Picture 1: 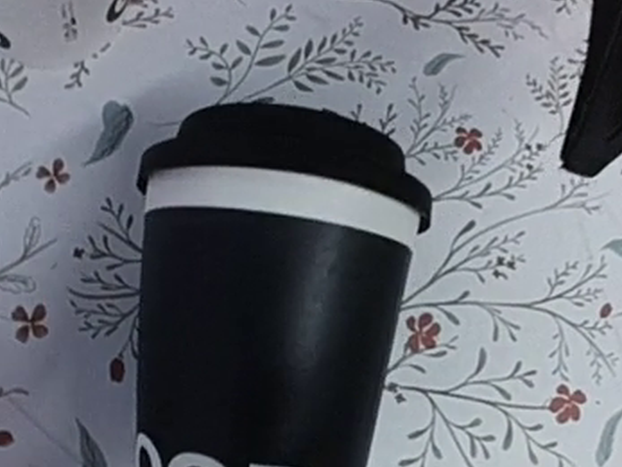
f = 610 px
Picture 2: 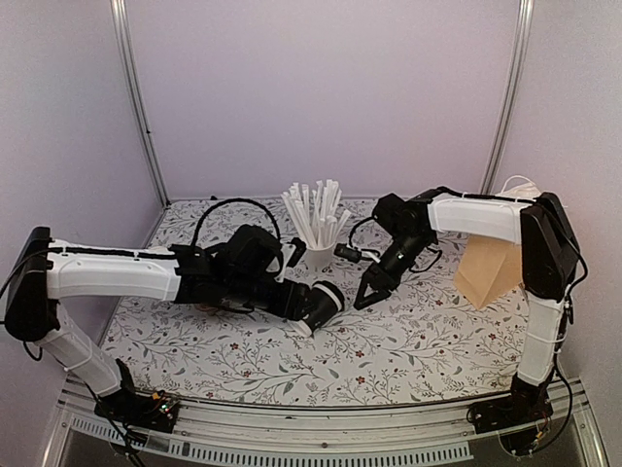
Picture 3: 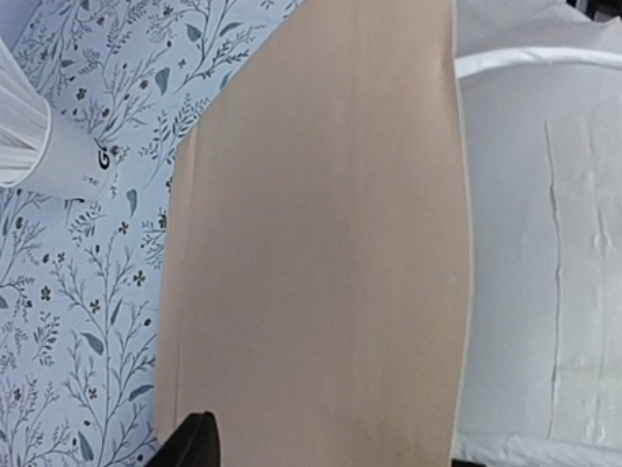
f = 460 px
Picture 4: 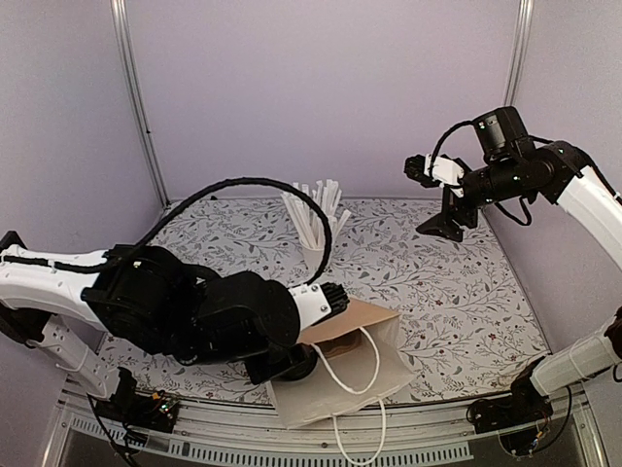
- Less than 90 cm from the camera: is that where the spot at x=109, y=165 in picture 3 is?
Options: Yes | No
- Yes
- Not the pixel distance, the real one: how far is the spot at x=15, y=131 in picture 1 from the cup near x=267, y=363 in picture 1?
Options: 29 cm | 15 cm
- 15 cm
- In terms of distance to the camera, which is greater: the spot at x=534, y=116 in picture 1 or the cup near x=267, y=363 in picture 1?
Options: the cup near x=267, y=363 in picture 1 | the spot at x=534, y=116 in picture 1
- the spot at x=534, y=116 in picture 1
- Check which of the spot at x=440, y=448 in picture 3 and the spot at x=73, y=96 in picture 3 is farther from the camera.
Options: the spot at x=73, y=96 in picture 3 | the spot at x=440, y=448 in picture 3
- the spot at x=73, y=96 in picture 3
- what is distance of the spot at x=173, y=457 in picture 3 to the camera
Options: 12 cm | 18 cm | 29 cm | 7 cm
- 7 cm
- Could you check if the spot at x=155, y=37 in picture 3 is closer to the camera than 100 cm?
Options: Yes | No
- Yes
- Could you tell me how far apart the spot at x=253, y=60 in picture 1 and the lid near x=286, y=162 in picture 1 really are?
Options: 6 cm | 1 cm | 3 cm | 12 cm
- 12 cm
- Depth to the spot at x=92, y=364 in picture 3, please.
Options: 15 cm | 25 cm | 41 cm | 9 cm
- 41 cm
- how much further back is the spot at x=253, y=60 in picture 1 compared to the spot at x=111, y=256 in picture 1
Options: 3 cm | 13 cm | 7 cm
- 3 cm
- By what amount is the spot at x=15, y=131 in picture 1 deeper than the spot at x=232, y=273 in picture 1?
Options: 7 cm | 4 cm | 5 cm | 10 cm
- 7 cm
